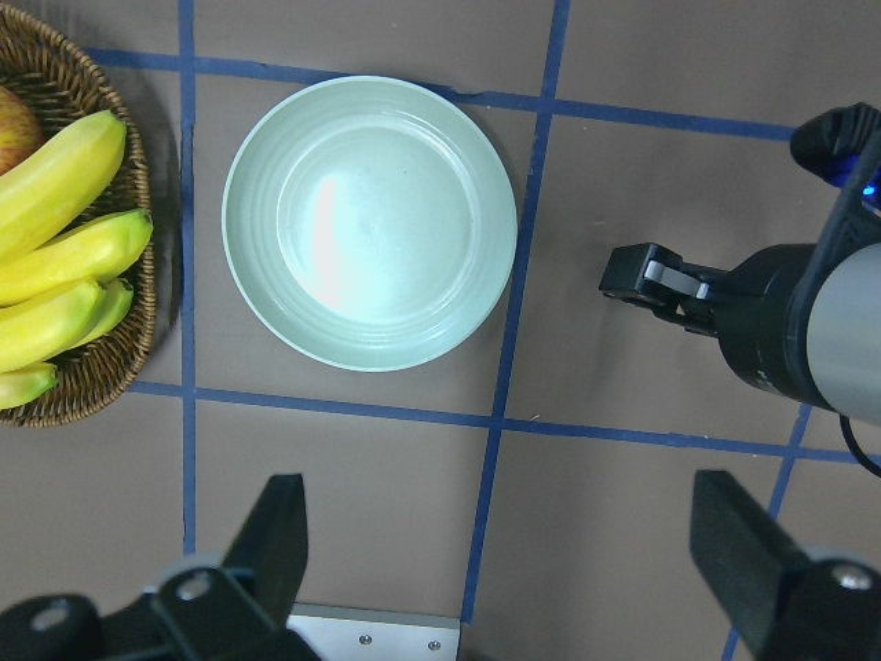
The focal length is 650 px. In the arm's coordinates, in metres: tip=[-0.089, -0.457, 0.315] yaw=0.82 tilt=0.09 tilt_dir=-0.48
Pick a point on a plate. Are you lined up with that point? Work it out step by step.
Plate: at (372, 212)
Where the gripper would land: (465, 258)
Error right in the image ≈ -0.065 m
Error up in the image ≈ 0.033 m
Image right, in the arm's axes = (cos(yaw), sin(yaw)) = (cos(0.82), sin(0.82)) = (0.682, 0.731)
Image up, in the arm's axes = (-sin(yaw), cos(yaw)) = (-0.731, 0.682)
Move = error right · image right + error up · image up = -0.065 · (0.682, 0.731) + 0.033 · (-0.731, 0.682) = (-0.068, -0.025) m
Goal = tip + move = (-0.089, -0.457) + (-0.068, -0.025) = (-0.157, -0.482) m
Distance to move = √((-0.068)² + (-0.025)²) = 0.072 m
Lined up (within 0.02 m)? 0.072 ≥ 0.02, so no
